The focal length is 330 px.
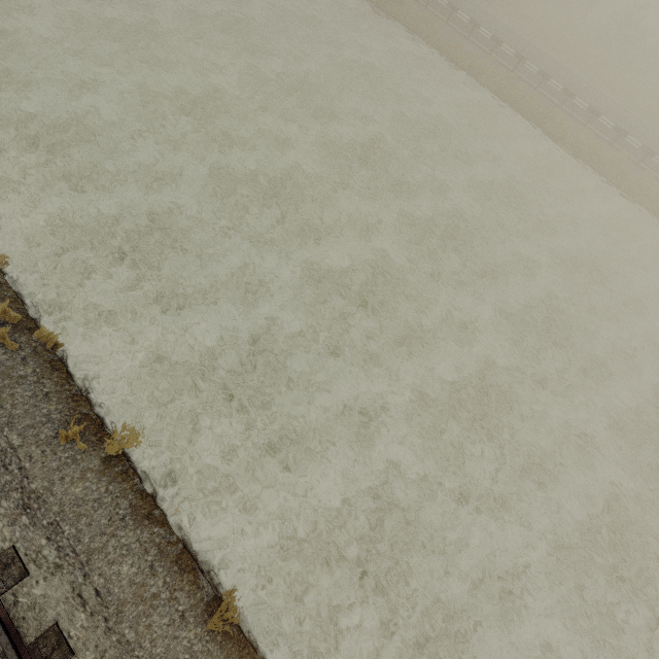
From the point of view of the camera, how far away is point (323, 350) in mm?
10008

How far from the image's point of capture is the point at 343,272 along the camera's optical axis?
11609 mm

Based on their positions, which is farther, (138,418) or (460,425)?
(460,425)

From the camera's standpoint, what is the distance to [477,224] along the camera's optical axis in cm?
1460

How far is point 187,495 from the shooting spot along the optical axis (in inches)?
290

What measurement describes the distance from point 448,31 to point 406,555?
3079cm

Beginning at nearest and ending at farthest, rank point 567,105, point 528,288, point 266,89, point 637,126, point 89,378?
1. point 89,378
2. point 528,288
3. point 266,89
4. point 567,105
5. point 637,126

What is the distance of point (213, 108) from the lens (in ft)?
45.5

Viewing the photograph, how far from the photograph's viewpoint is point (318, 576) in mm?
7398

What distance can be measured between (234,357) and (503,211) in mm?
14092

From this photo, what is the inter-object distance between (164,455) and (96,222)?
7.35m

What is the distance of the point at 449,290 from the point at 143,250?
413 inches

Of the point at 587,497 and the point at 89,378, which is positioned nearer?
the point at 89,378

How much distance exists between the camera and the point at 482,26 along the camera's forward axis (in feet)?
73.0

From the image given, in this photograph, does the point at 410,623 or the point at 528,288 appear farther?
the point at 528,288

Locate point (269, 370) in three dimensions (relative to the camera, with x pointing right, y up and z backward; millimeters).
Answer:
(-1698, -1147, -9289)

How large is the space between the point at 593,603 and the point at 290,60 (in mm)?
24298

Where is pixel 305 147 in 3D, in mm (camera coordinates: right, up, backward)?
(-1041, 7821, -14180)

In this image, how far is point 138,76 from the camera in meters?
13.6

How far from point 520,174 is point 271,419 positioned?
18.1m

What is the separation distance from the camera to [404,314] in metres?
11.4

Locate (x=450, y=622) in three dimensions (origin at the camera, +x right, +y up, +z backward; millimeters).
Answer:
(2790, -6755, -7598)

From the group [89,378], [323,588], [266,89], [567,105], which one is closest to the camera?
[323,588]
